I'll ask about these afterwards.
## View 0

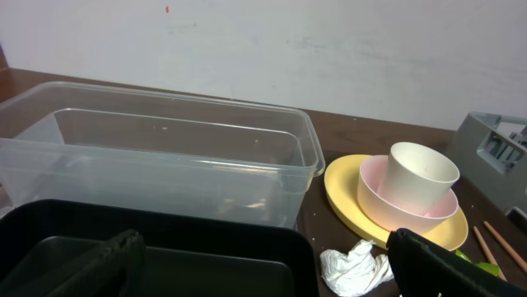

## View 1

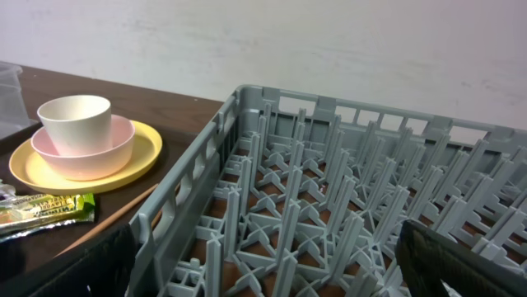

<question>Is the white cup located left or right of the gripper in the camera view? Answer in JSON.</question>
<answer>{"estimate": "left"}</answer>
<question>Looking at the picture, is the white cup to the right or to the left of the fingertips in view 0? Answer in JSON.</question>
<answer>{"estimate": "right"}</answer>
